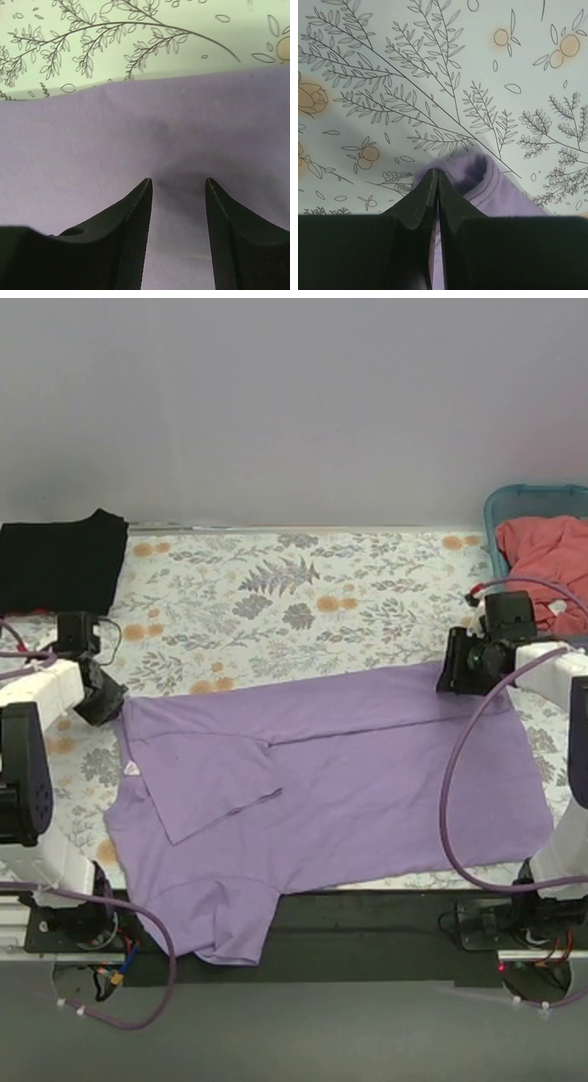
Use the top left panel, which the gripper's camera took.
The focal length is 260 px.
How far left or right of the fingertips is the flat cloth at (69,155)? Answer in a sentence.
Seen from the wrist camera, the flat cloth at (69,155) is offset from the fingertips by 2.9 inches to the left.
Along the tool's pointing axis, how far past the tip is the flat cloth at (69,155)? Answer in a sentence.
Ignoring sideways offset, the flat cloth at (69,155) is ahead of the fingertips along the gripper's pointing direction by 1.1 inches.
